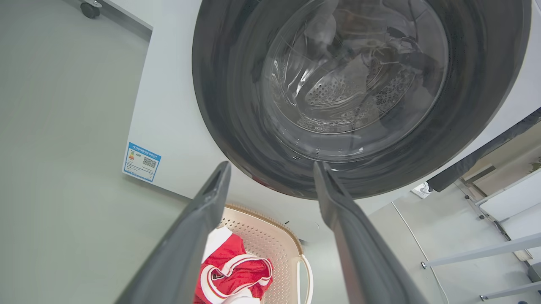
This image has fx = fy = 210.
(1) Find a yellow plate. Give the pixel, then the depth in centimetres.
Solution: Not in the image.
(2) I need to know which of the spot at pixel <332, 287> and the basket is farther from the camera.
Solution: The spot at pixel <332, 287>.
